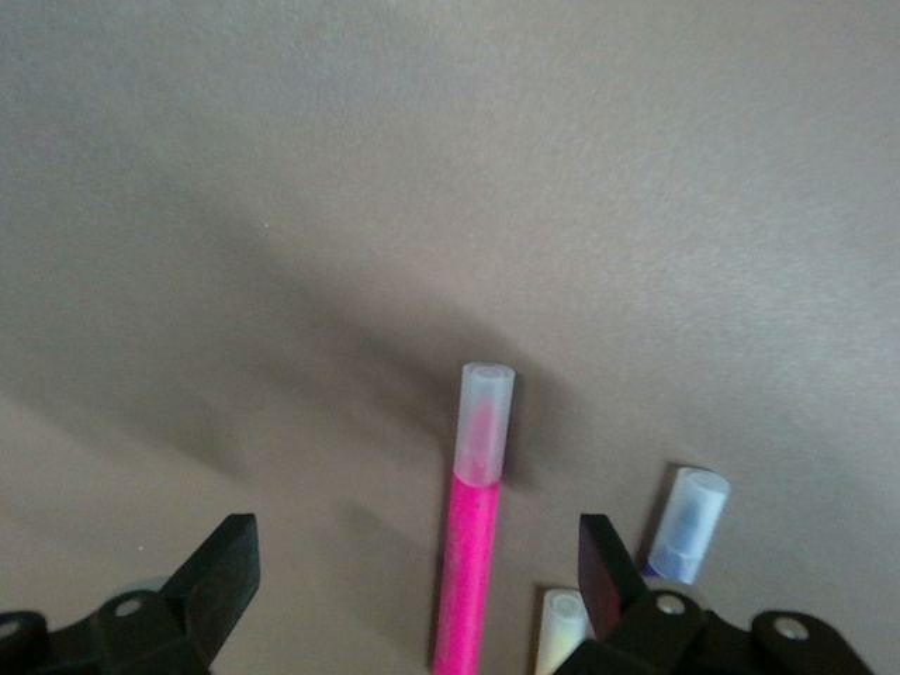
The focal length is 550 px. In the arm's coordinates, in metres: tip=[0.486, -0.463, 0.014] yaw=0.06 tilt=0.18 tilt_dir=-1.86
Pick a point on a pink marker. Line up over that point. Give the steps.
Pink marker: pixel (485, 397)
Going straight down, the gripper lands at: (426, 515)
Error right in the picture ≈ 0.020 m
Error up in the picture ≈ 0.046 m
Picture right, in the arm's axes = (cos(yaw), sin(yaw)) = (cos(0.06), sin(0.06)) = (0.998, 0.060)
Picture up, in the arm's axes = (-sin(yaw), cos(yaw)) = (-0.060, 0.998)
Move = error right × picture right + error up × picture up = 0.020 × (0.998, 0.060) + 0.046 × (-0.060, 0.998) = (0.017, 0.047) m
Target = tip + move = (0.486, -0.463) + (0.017, 0.047) = (0.503, -0.416) m
Distance to move = √(0.017² + 0.047²) = 0.050 m
Lined up before moving (within 0.02 m)? 0.050 ≥ 0.02, so no
